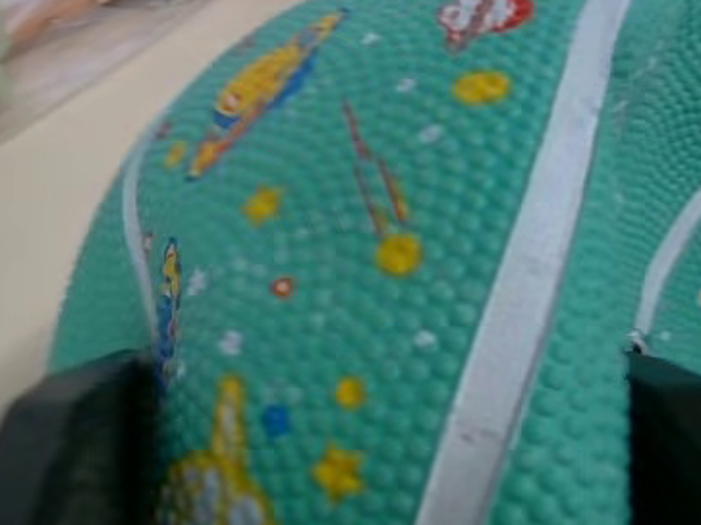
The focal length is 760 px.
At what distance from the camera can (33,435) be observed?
0.211 ft

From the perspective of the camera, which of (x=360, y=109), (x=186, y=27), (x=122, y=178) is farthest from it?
(x=186, y=27)

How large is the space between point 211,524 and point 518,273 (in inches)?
1.45

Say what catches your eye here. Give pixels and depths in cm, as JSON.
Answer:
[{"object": "ball", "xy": [429, 410], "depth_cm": 6.5}]

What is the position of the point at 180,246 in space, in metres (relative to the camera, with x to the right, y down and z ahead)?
(-0.020, -0.002, 0.088)

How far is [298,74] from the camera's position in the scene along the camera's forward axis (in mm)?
93

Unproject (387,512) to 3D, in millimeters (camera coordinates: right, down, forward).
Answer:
(3, 21, 63)

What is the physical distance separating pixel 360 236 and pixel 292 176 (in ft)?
0.042

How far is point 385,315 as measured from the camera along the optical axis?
2.72 inches

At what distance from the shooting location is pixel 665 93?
0.353ft

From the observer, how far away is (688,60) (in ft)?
0.355

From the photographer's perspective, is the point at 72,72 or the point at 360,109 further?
the point at 72,72

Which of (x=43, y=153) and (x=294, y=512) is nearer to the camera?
(x=294, y=512)

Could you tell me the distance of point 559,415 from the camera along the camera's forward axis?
2.55 inches

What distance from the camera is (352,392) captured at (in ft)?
0.220

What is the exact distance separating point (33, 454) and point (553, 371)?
0.045 metres

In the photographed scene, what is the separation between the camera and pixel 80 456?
2.58 inches
